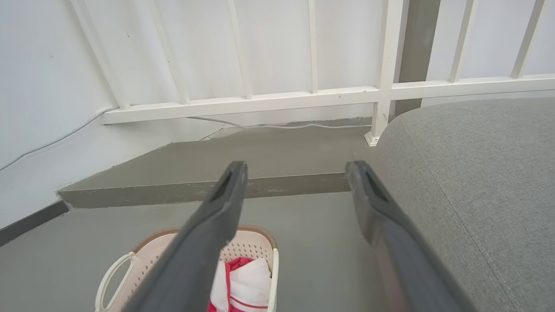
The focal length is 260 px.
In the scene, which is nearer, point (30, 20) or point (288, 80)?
point (30, 20)

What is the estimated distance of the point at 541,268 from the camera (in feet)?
0.613

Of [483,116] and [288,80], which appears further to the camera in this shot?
[288,80]

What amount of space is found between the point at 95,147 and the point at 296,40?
29.54 inches

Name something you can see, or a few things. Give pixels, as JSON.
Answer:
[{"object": "laundry basket", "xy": [129, 263]}]

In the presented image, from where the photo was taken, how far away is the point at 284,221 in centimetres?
68.8

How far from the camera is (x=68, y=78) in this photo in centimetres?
70.7

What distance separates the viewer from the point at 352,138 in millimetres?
854

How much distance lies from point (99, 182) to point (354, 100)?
0.821 metres

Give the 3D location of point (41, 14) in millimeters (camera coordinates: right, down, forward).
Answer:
(-590, -352, 620)

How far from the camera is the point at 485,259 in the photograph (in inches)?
8.51

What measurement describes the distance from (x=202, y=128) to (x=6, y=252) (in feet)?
2.267

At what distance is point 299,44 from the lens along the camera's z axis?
2.947 ft

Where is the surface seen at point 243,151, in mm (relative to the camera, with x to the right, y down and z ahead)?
(-113, -17, 869)

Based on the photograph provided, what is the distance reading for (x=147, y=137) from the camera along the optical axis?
3.033ft

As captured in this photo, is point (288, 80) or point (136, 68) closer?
point (136, 68)

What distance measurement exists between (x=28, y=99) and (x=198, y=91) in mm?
485

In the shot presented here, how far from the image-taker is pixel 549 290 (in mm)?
175
